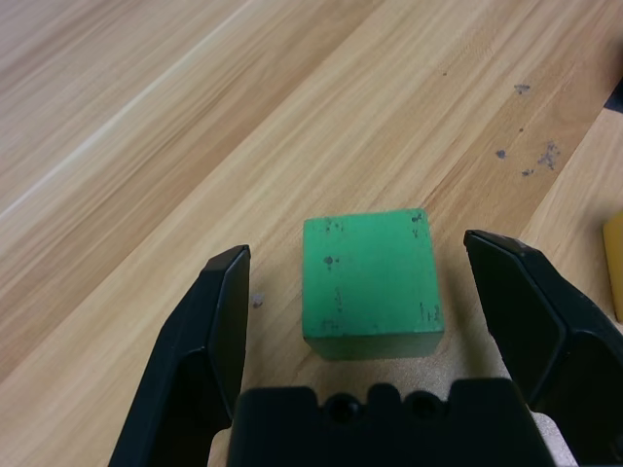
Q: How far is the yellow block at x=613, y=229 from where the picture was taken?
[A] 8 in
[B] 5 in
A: B
